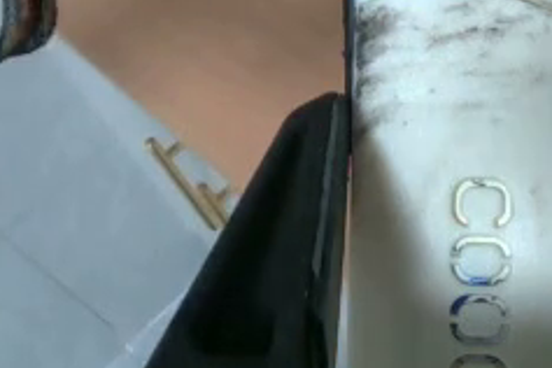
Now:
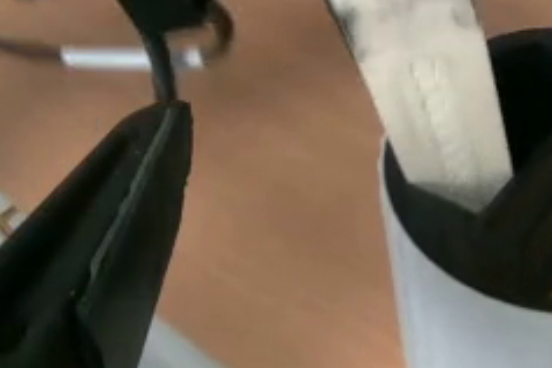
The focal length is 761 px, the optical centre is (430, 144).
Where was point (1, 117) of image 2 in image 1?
[171, 56]
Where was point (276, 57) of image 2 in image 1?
out of view
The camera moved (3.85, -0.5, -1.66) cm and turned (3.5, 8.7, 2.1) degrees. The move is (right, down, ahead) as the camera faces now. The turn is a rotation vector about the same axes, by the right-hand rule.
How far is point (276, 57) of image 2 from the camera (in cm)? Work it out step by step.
In image 1: out of view, so can't triangulate
Depth by eye ≈ 66.7 cm
